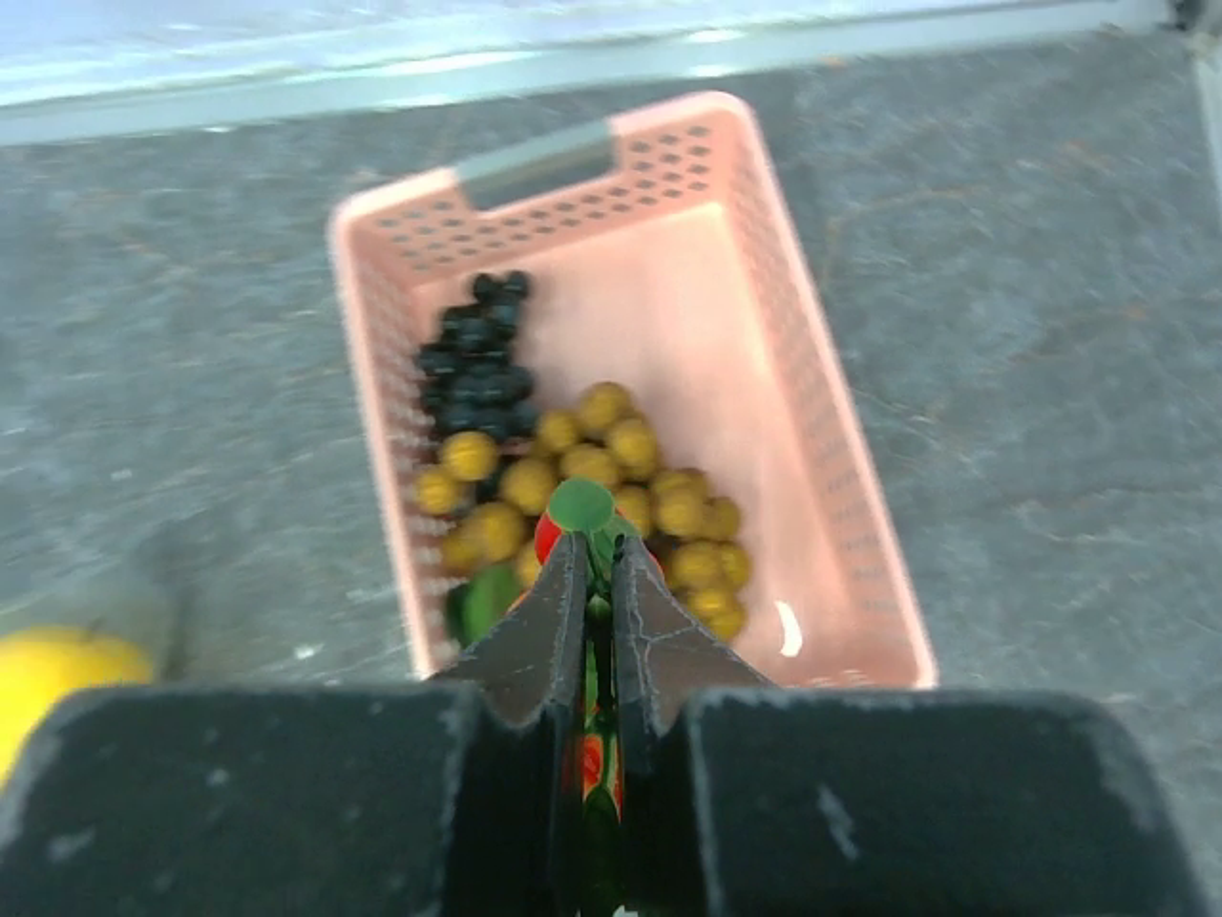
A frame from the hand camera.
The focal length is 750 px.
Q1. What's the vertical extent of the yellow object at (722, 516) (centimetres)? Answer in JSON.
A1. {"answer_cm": 6.2}

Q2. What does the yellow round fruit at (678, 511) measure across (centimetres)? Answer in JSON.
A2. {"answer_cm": 2.1}

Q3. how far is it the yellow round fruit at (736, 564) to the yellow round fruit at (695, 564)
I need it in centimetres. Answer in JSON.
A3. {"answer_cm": 3.1}

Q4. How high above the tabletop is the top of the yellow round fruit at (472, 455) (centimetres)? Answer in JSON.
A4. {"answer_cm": 9.7}

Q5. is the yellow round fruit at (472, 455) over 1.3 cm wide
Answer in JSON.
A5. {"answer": true}

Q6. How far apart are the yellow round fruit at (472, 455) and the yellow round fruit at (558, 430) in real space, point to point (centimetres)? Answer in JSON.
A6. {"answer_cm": 4.8}

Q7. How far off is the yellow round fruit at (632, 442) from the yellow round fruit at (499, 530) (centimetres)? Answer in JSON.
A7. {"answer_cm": 7.2}

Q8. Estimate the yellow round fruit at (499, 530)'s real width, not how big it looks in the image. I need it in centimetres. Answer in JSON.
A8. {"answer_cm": 2.4}

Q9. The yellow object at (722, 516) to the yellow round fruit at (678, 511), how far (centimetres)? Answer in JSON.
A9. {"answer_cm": 3.3}

